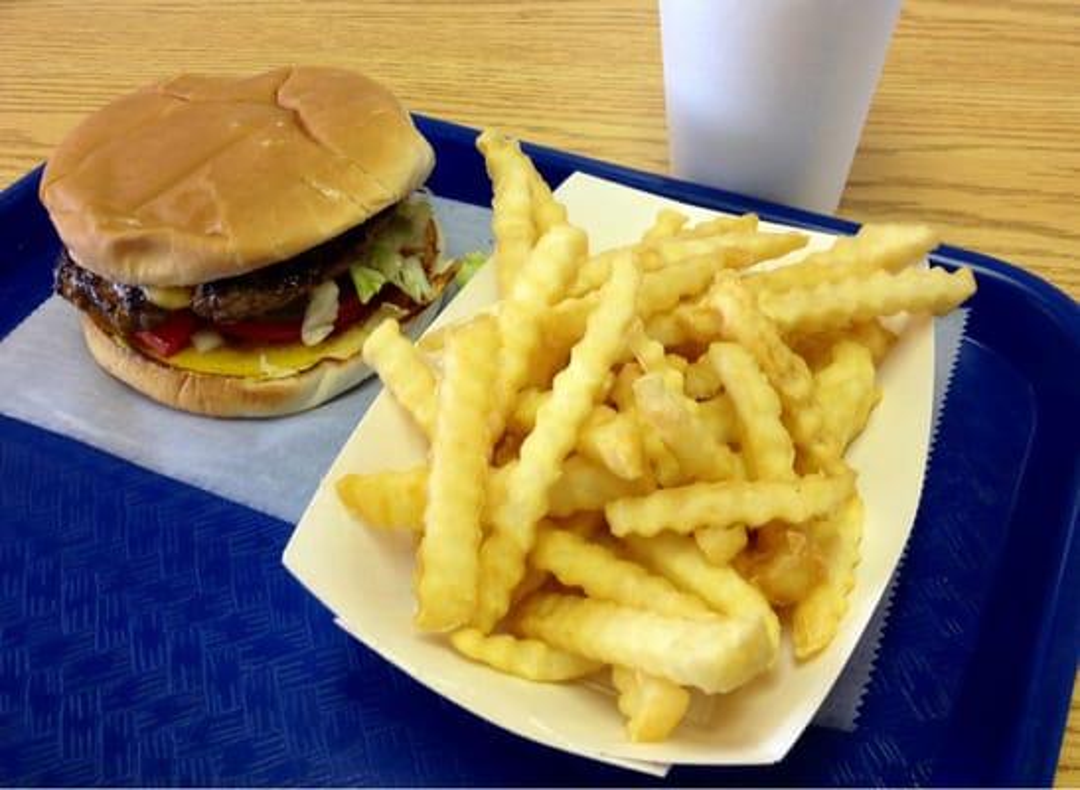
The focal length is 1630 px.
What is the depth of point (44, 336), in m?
0.512
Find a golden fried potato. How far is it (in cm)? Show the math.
Location: (551, 443)
Edge pixels: (476, 621), (630, 261)
Apparent size = √((630 - 476)² + (621 - 261)²) = 392 px
True size ≈ 8.8 cm
Depth = focal length × true size / apparent size = 1630 × 8.8 / 392 = 36.6 cm
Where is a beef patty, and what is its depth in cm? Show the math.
Location: (230, 291)
Edge pixels: (60, 295), (435, 251)
Apparent size = √((435 - 60)² + (295 - 251)²) = 378 px
True size ≈ 11.0 cm
Depth = focal length × true size / apparent size = 1630 × 11.0 / 378 = 47.4 cm
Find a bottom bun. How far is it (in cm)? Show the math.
Location: (222, 386)
Edge pixels: (97, 362), (366, 378)
Apparent size = √((366 - 97)² + (378 - 362)²) = 269 px
True size ≈ 7.9 cm
Depth = focal length × true size / apparent size = 1630 × 7.9 / 269 = 47.9 cm
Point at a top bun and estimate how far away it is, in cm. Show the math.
Location: (228, 174)
Edge pixels: (50, 210), (417, 135)
Apparent size = √((417 - 50)² + (210 - 135)²) = 375 px
True size ≈ 10.8 cm
Depth = focal length × true size / apparent size = 1630 × 10.8 / 375 = 46.9 cm
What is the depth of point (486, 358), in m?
0.377
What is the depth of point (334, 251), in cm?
48.2
